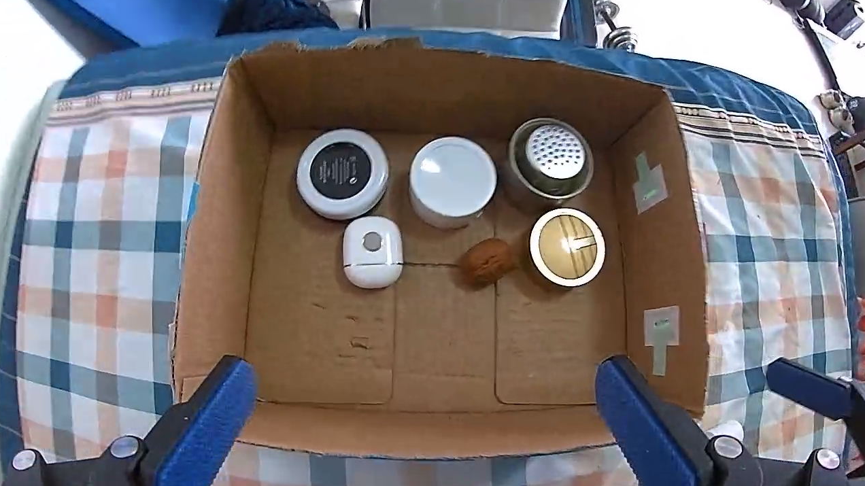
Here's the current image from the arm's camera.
Can you tell me whether the white jar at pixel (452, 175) or the brown ball is smaller in real life?
The brown ball.
From the brown ball at pixel (486, 260) to the white jar at pixel (452, 175): what is the 3D move in camera-relative left/right, up/down and forward/back? (Unit: inches)
1.0 inches left, 2.5 inches up and 0.1 inches forward.
To reach the cardboard box at pixel (421, 368) in this image, which way should the brown ball go vertically?
Down.
